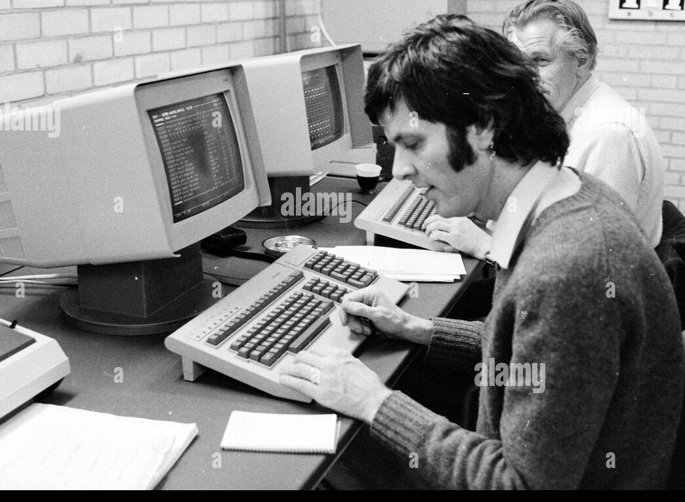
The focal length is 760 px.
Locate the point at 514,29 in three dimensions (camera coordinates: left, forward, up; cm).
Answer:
(-52, 231, 67)

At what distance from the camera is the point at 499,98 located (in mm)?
1186

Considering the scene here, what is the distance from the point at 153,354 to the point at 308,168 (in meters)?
0.89

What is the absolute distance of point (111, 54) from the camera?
2369 mm

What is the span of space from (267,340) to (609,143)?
1178mm

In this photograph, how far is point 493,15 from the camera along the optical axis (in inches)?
160

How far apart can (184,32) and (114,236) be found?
5.09 ft

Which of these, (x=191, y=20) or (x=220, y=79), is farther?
(x=191, y=20)

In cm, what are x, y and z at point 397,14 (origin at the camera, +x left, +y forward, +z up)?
(-24, 329, 102)

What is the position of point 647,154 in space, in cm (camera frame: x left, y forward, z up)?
(-82, 207, 26)

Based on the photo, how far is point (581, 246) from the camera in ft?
3.44

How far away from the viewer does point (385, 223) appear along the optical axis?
6.83 feet

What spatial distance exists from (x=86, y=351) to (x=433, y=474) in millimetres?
682

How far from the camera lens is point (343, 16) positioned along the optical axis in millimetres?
3437

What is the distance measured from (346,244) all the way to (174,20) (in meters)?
1.17

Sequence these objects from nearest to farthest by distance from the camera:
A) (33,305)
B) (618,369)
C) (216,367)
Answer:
(618,369)
(216,367)
(33,305)

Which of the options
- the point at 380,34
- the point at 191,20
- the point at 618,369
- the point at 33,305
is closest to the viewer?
the point at 618,369

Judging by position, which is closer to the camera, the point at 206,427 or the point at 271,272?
the point at 206,427

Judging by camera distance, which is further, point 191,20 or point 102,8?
point 191,20

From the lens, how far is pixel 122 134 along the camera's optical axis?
135 centimetres

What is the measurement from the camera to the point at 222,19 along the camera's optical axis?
300cm

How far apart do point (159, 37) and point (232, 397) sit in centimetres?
174

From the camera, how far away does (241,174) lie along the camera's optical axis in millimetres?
1763
